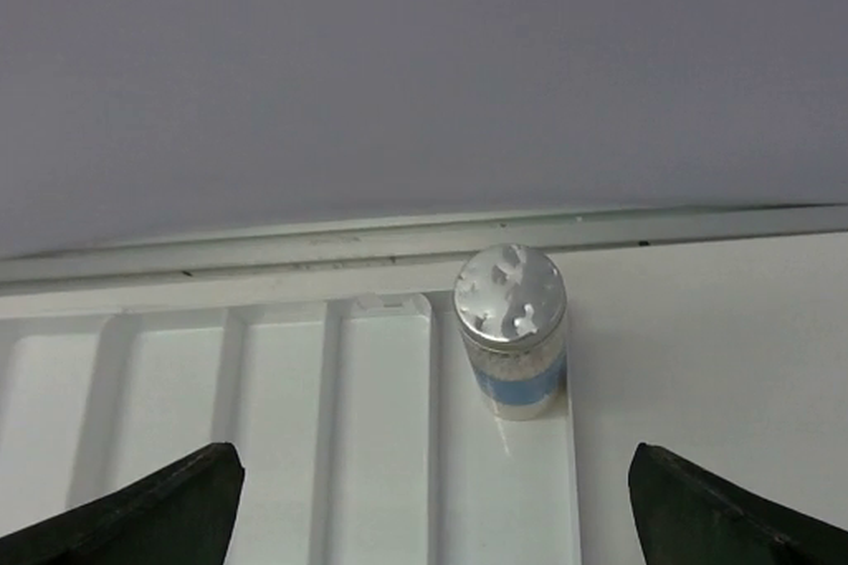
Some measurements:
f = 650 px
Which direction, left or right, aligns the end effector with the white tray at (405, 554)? left
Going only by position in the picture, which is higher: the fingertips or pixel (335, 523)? the fingertips
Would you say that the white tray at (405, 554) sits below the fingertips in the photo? yes
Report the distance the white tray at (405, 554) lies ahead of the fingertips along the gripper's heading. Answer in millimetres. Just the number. 111
